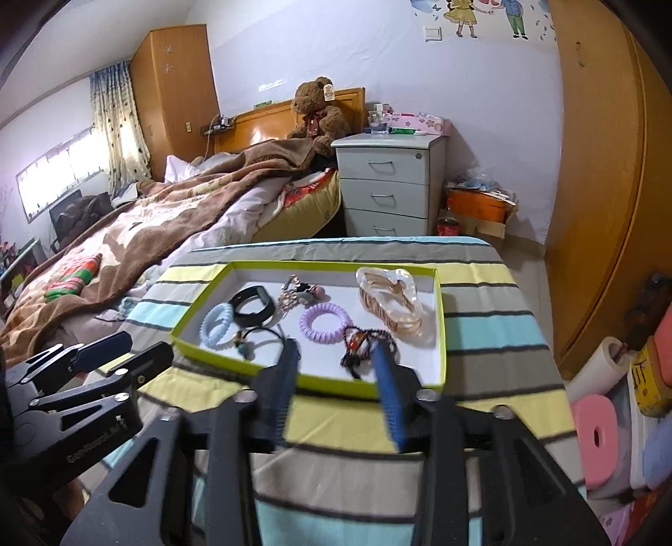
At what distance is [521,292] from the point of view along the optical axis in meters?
0.271

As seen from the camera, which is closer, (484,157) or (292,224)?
(292,224)

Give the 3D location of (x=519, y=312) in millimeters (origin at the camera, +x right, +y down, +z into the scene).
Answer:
(218, 36, 246)

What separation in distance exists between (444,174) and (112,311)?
1.447 m

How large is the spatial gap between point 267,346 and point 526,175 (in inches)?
54.68

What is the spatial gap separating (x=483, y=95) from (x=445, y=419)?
4.655ft

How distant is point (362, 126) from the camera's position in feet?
3.941

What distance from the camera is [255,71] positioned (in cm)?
140.3

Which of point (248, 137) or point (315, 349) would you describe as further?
point (248, 137)

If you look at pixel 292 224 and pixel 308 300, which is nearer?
pixel 308 300

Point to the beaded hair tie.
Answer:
[361, 345]

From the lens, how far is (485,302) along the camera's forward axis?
0.887 feet

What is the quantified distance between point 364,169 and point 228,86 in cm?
169.9

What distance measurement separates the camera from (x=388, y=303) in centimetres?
24.7

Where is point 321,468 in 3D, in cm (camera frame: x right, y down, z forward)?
(-1.0, 14.1, 15.9)

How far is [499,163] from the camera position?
1009 millimetres

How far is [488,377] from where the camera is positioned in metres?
0.196

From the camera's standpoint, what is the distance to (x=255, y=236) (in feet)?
2.727
